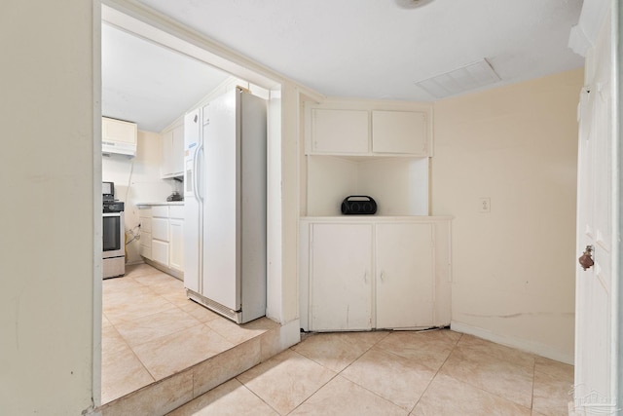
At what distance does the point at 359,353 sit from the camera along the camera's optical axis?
1.82 meters

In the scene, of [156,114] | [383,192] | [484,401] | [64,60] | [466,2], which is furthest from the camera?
[156,114]

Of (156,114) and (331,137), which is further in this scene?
(156,114)

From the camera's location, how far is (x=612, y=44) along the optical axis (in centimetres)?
64

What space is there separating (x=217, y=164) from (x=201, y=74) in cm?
88

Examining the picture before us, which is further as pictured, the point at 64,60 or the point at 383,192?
the point at 383,192

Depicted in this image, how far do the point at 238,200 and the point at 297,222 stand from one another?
1.64 feet

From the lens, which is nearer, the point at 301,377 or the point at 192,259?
the point at 301,377

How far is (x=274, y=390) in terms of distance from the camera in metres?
1.44

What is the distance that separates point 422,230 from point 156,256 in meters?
3.28

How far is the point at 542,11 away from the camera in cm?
119

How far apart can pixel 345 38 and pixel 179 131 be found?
287 cm

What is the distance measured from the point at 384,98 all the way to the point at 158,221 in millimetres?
3083

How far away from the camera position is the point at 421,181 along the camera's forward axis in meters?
2.38

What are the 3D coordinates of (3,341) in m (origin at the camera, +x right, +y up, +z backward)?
(-1.04, -0.45, -0.83)

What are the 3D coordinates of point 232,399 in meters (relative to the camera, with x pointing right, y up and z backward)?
(-0.44, -1.06, -1.37)

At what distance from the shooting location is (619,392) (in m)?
0.59

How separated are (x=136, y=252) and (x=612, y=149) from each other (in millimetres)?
4764

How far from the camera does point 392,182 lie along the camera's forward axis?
103 inches

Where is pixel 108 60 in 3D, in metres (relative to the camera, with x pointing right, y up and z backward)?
(-1.56, 1.13, -1.90)

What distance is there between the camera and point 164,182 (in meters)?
4.02

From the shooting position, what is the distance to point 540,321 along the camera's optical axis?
1792 millimetres

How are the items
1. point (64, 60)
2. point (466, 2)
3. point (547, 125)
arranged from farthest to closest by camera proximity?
point (547, 125) > point (466, 2) > point (64, 60)
